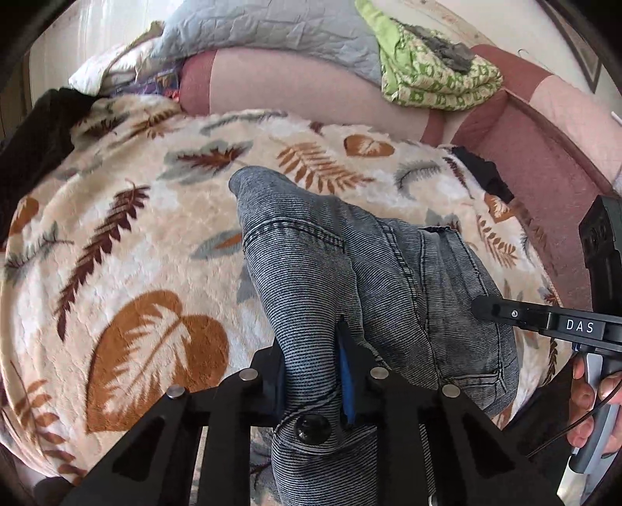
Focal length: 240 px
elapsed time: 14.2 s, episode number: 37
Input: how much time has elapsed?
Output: 14.2 s
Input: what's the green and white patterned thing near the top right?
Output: a bundled piece of cloth
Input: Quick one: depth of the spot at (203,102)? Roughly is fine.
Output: approximately 0.43 meters
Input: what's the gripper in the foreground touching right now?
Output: it's gripping a folded grey garment by its edge, near a round button.
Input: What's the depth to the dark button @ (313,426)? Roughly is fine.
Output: approximately 0.08 meters
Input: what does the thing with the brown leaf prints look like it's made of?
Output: soft quilted fabric
